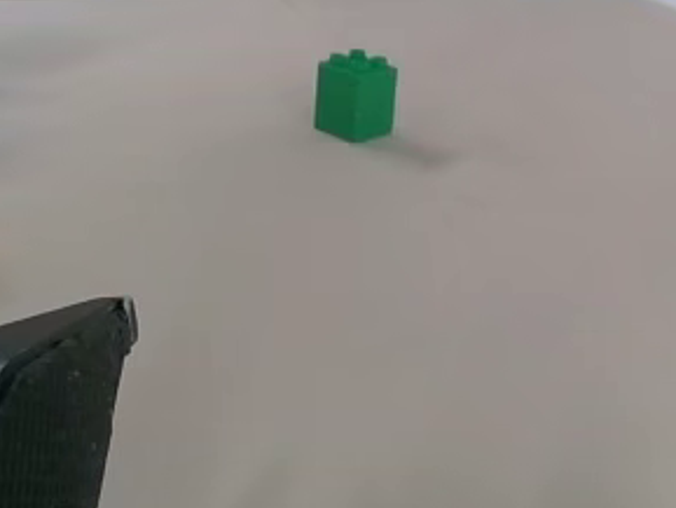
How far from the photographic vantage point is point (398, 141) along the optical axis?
0.52m

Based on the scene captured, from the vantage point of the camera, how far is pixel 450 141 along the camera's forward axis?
20.78 inches

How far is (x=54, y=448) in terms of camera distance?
0.271ft

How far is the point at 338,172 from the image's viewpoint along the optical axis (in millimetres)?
476

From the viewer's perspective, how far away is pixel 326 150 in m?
0.50

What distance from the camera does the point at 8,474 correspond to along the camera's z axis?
7.3cm

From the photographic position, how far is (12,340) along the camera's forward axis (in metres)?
0.08

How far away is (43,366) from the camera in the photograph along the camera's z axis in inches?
3.17
